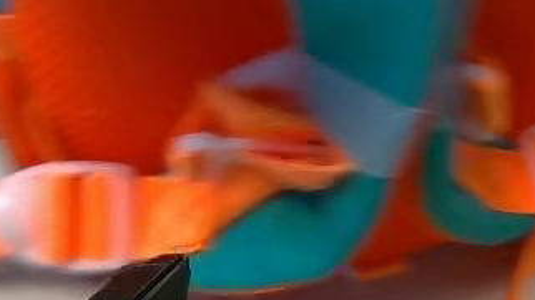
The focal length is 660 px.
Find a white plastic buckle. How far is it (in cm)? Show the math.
Position in the image: (10, 214)
Edges: (54, 268), (59, 164)
Size in pixels = sqrt((59 - 54)^2 + (268 - 164)^2) = 104 px
Real size ≈ 3.4 cm
Distance from the camera = focal length * real size / size in pixels = 660 * 3.4 / 104 = 21.6 cm
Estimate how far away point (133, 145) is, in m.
0.21
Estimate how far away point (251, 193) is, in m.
0.20
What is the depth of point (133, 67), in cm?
18.8
